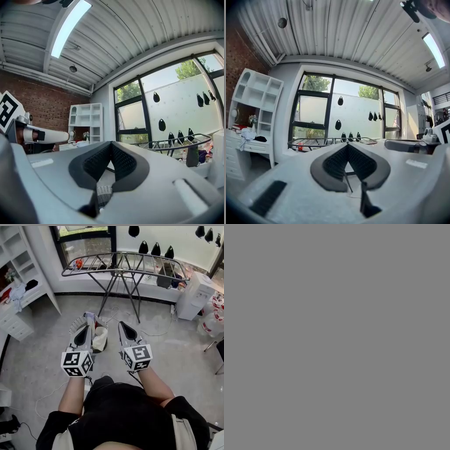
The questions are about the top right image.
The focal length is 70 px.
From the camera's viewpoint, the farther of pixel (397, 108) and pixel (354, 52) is pixel (397, 108).
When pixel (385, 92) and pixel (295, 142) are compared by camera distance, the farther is pixel (385, 92).
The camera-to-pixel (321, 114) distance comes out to 5.7 feet.
